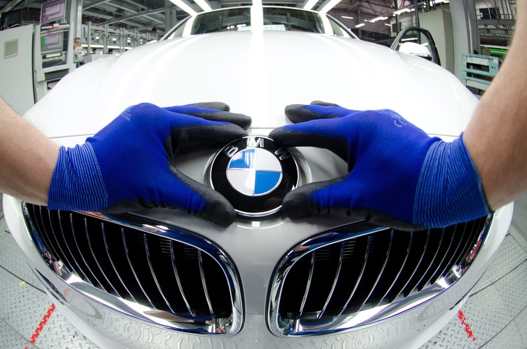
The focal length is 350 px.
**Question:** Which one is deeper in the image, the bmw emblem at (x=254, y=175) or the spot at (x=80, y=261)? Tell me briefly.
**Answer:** The farther one is the spot at (x=80, y=261).

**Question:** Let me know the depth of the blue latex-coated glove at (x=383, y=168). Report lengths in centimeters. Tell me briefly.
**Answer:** Approximately 31.8 centimetres.

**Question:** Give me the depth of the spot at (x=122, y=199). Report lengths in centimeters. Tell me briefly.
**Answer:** I'd estimate 32.4 centimetres.

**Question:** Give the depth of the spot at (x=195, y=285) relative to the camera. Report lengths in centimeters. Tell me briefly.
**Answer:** It's roughly 36.6 centimetres from the lens.

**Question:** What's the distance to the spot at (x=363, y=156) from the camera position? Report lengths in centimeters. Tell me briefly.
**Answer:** The camera is 33.0 centimetres from the spot at (x=363, y=156).

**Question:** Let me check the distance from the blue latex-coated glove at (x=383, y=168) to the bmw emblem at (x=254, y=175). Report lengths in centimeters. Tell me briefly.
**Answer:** That's roughly 11.8 centimetres.

